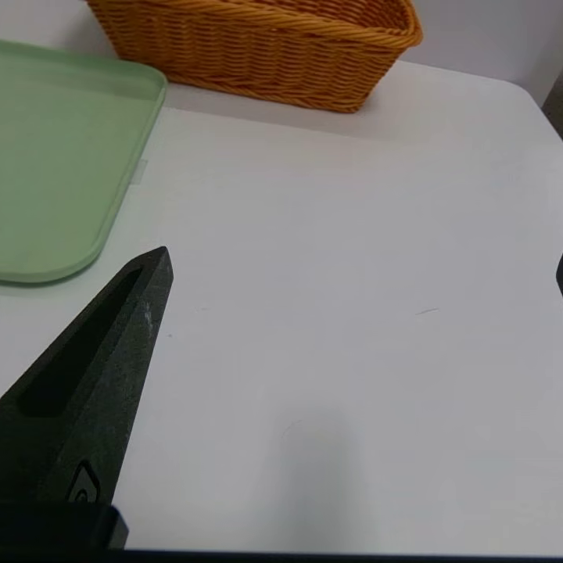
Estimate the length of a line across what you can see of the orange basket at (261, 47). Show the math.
True size ≈ 24.3 cm
Edges: (119, 56), (399, 56)
Size in pixels = 399 - 119 = 280 px
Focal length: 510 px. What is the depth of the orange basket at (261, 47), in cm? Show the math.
Depth = focal length × true size / size in pixels = 510 × 24.3 / 280 = 44.3 cm
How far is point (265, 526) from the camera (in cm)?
21.0
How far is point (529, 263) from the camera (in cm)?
37.0
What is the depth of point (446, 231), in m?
0.378
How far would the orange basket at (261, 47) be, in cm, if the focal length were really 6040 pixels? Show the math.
Depth = focal length × true size / size in pixels = 6040 × 24.3 / 280 = 524.2 cm
